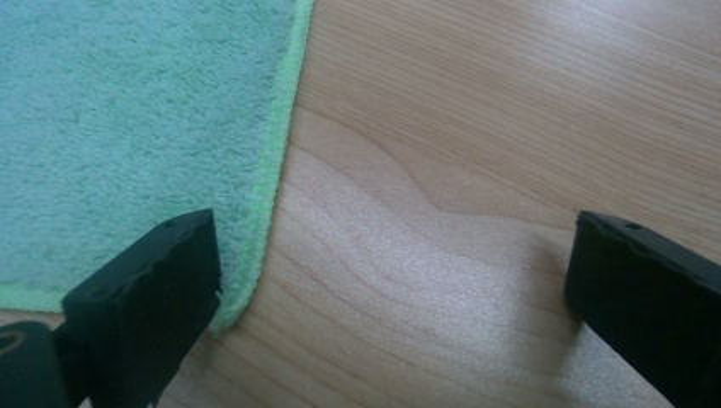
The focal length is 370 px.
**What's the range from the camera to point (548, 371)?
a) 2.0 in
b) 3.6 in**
b)

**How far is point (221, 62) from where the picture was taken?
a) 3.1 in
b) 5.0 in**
b)

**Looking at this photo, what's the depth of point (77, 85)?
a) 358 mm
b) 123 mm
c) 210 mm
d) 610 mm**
b)

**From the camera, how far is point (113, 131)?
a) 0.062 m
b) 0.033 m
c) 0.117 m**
c)

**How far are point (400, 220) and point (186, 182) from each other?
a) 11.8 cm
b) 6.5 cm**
b)

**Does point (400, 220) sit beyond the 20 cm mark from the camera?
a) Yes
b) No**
b)

